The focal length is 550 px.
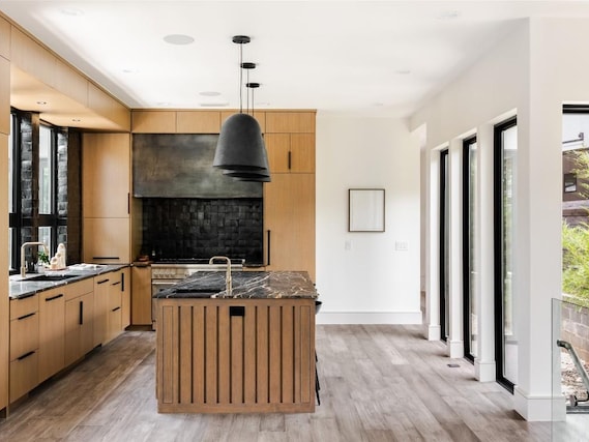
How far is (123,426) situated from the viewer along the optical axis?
12.4 ft

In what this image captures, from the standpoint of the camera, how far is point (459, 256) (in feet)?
18.6

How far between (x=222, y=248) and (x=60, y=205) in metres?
2.13

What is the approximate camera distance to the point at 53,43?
4475mm

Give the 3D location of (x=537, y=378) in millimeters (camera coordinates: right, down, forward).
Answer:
(1707, 1104, 3881)

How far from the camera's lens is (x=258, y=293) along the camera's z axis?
160 inches

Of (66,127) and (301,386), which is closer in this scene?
(301,386)

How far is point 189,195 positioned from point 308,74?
260cm

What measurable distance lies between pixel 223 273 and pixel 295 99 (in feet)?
7.67

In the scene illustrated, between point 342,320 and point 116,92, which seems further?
point 342,320

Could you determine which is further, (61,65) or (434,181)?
(434,181)

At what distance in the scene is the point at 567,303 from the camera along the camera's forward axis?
9.31 ft

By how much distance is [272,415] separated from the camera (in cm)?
401

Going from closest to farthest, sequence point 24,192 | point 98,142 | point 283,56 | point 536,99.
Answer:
point 536,99 → point 283,56 → point 24,192 → point 98,142

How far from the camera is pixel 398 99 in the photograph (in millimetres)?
6560

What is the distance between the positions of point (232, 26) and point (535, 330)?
3.10m

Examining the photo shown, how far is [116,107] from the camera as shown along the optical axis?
6.59 meters

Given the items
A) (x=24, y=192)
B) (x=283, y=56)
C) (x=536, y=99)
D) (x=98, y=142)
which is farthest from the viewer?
(x=98, y=142)

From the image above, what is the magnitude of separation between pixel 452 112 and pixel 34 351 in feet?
14.6

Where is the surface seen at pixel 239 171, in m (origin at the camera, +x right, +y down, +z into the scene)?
(-0.44, -0.40, 4.43)

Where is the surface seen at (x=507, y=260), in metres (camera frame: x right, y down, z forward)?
(1.82, 0.34, 4.72)

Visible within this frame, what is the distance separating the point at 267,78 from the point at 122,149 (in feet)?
8.40

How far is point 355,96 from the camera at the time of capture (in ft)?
20.9
